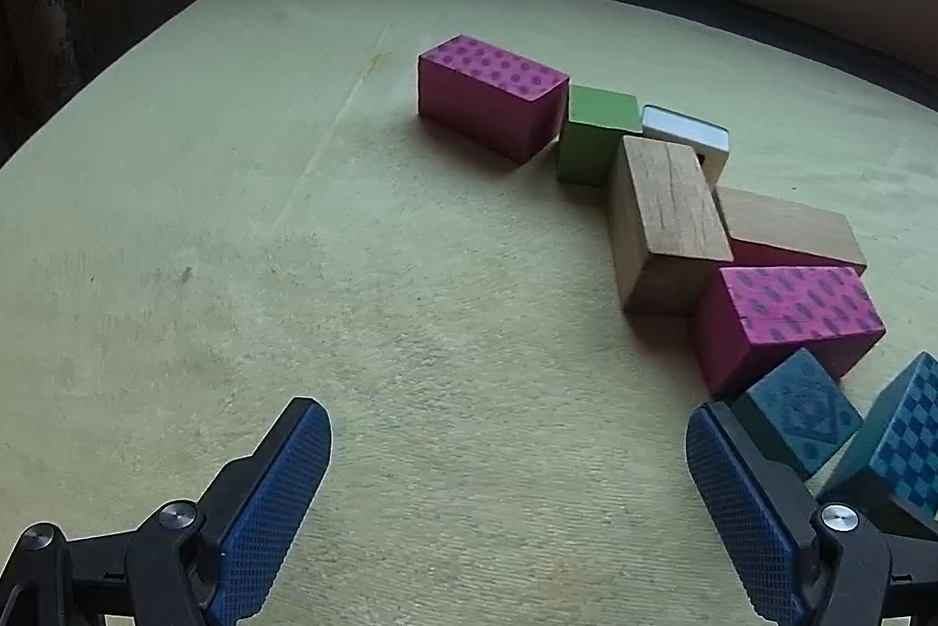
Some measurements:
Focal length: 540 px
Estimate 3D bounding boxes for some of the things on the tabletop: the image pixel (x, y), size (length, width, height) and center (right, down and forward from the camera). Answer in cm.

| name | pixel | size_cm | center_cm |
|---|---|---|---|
| natural wooden block | [669, 239] | [5.6, 3.1, 2.8] | [6.4, -2.8, 17.2] |

